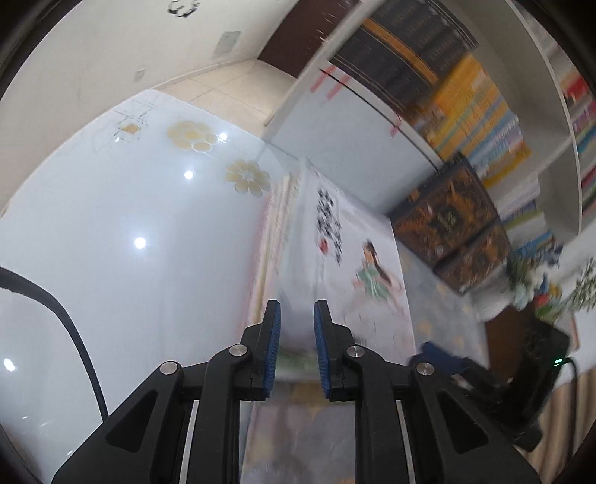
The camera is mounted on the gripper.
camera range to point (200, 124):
32.6 cm
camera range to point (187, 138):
29.4 cm
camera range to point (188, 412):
5.9 cm
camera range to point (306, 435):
17.1 cm
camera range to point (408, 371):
6.9 cm
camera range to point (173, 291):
18.6 cm
